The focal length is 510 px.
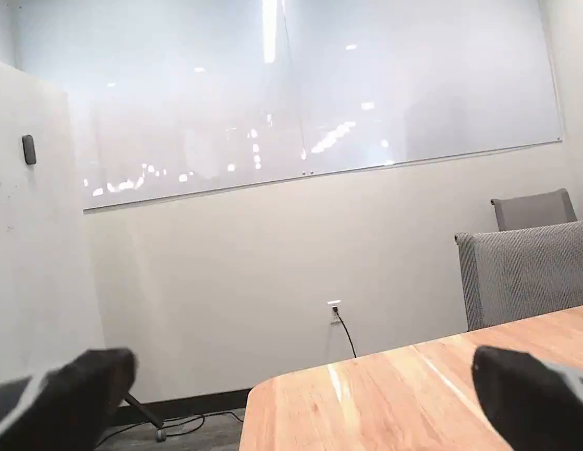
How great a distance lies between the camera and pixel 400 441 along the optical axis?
58.8 cm

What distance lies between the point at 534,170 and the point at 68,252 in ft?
8.117

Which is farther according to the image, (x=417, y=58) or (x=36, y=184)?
(x=417, y=58)

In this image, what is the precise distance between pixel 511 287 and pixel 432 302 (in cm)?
155.4

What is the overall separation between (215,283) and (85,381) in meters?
2.685

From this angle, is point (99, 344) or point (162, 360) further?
point (162, 360)

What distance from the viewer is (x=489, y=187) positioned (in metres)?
2.748

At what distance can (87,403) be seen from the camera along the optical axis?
0.299ft

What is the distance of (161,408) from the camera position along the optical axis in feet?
8.948

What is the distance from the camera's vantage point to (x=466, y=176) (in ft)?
9.011

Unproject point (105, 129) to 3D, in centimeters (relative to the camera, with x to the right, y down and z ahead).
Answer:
(-101.0, -52.2, 272.6)

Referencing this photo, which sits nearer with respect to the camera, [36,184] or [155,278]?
[36,184]

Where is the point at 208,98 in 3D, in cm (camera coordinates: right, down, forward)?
(-44.7, -69.1, 273.3)

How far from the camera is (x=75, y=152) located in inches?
106.44

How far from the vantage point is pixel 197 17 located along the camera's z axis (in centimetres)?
273.2

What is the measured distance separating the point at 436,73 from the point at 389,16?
0.408 m

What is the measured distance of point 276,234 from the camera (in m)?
2.737

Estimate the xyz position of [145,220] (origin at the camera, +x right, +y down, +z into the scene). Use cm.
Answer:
(-78.5, -2.7, 273.1)

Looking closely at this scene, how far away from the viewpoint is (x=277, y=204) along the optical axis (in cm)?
273.7

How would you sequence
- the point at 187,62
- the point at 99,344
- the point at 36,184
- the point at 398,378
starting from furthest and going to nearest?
the point at 187,62, the point at 99,344, the point at 36,184, the point at 398,378

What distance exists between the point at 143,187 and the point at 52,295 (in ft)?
2.666

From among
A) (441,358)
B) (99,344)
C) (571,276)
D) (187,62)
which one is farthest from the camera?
(187,62)

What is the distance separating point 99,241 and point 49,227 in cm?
54.4
